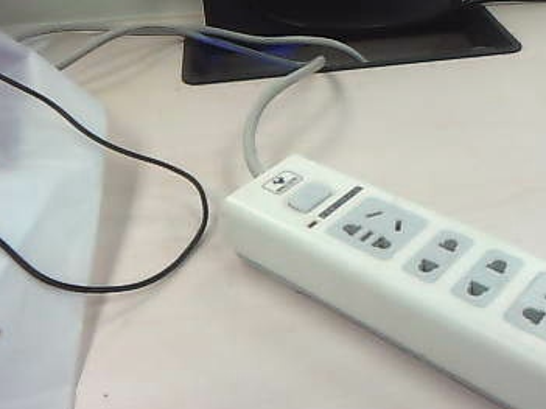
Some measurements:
Question: Is it the case that the spot at (165, 11) lies farther from the camera than the spot at (506, 181)?
Answer: yes

Question: Along the viewing direction, how far away is the spot at (8, 19) (mm)?
Answer: 645

Question: distance camera the spot at (24, 227)
Measure in mm.
Answer: 352

Question: Depth to the spot at (170, 328), please. Measure in mm.
Answer: 321

Question: Range to the spot at (257, 300) (mm)?
Answer: 329

Question: i need the depth for the spot at (157, 215)
Measure in mm.
Answer: 392

Question: The spot at (506, 181) and the spot at (165, 11): distance (mm)?
Answer: 381

